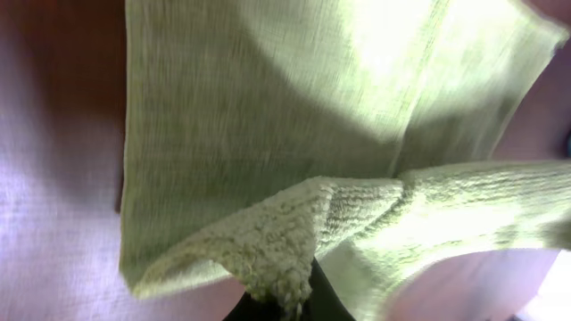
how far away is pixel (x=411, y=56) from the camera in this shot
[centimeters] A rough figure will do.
17
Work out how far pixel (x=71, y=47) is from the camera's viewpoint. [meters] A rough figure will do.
0.09
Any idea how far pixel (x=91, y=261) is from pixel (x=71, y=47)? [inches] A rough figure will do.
3
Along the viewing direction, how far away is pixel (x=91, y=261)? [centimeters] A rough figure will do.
11
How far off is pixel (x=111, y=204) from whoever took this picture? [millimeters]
109
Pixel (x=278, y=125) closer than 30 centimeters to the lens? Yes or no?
yes
